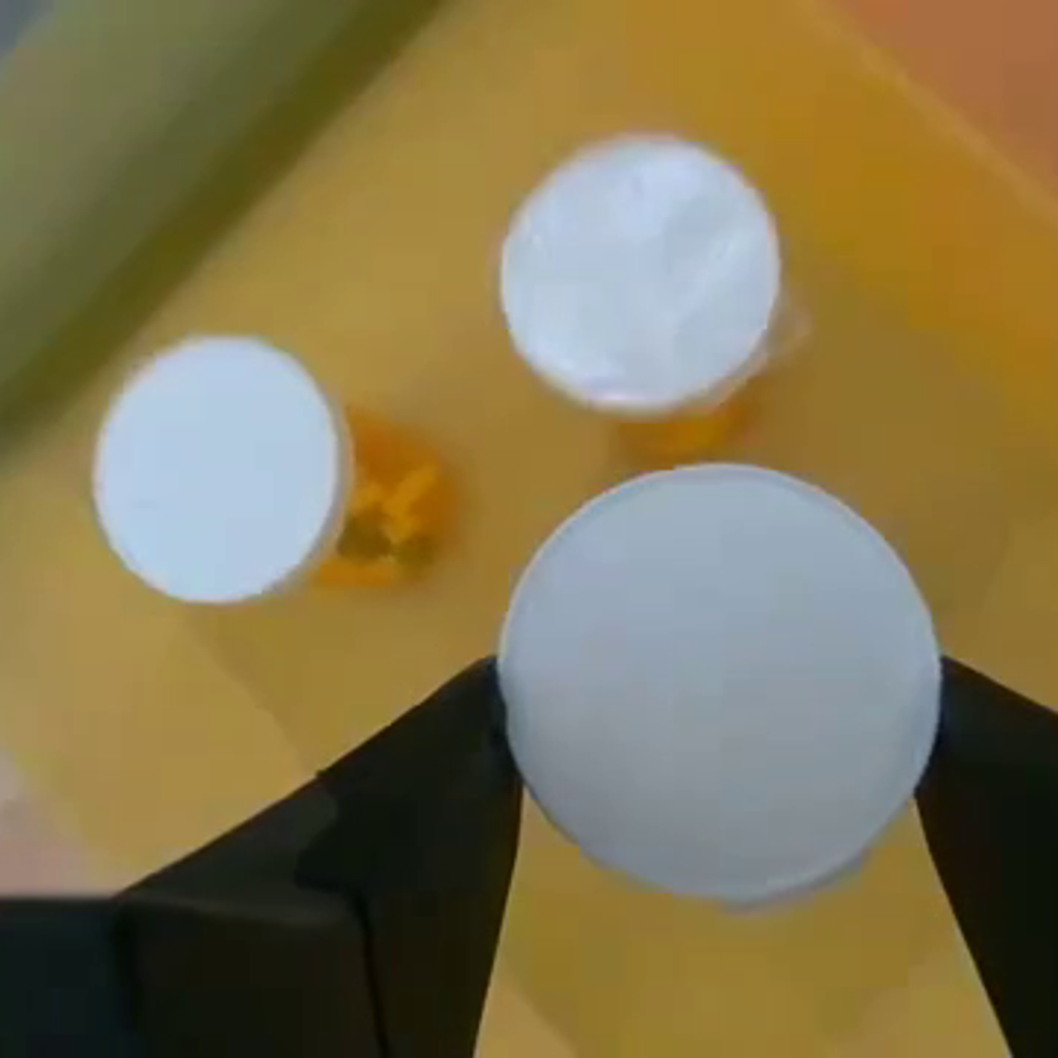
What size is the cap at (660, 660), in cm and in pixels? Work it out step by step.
Real span ≈ 4.4 cm
Edge pixels: (508, 610), (926, 749)
Span in pixels = sqrt((926 - 508)^2 + (749 - 610)^2) = 441 px
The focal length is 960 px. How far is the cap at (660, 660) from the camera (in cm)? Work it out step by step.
Depth = focal length * real span / span in pixels = 960 * 4.4 / 441 = 9.6 cm
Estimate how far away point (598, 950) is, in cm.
20.8
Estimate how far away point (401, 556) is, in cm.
21.5
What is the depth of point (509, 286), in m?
0.153
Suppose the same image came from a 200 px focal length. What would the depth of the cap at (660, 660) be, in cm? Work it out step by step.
Depth = focal length * real span / span in pixels = 200 * 4.4 / 441 = 2.0 cm
